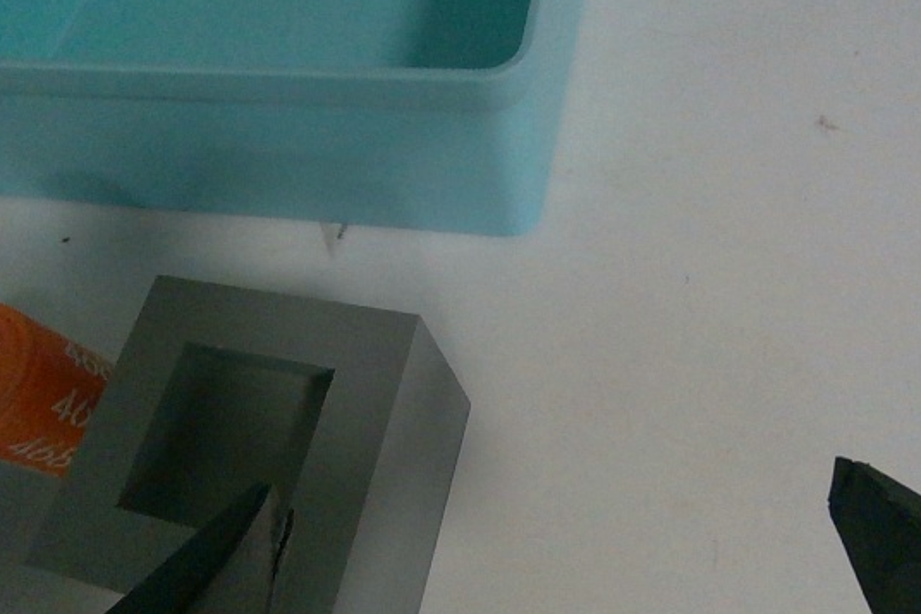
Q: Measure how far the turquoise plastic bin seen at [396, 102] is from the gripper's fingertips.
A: around 14.5 centimeters
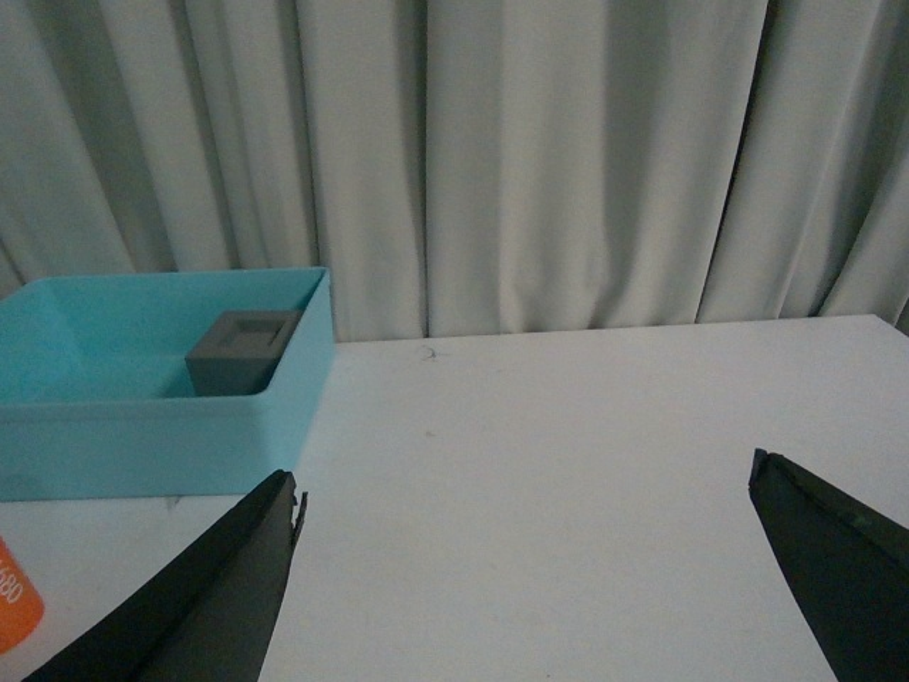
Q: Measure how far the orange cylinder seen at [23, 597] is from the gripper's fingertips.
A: around 40.1 centimeters
